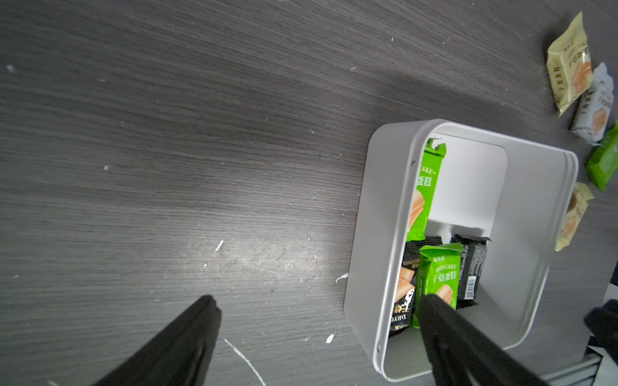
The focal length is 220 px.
### Relative to the TCP, is the green DRYCAKE packet at (x=441, y=259) off to the right? (yes/no)
yes

### Relative to the TCP, is the storage box at (x=507, y=179) off to the right? (yes/no)
yes

### Relative to the TCP, is the black packet at (x=475, y=244) off to the right? (yes/no)
yes

